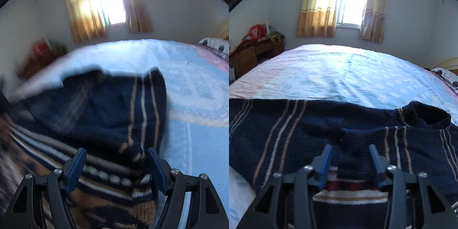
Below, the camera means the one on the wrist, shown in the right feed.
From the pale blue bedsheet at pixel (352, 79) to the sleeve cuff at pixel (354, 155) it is 0.265 m.
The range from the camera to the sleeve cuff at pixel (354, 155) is 0.128 m.
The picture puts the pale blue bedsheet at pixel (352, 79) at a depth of 0.334 m.
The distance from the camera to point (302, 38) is 1.602 m.
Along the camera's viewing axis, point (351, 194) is 0.096 m out.
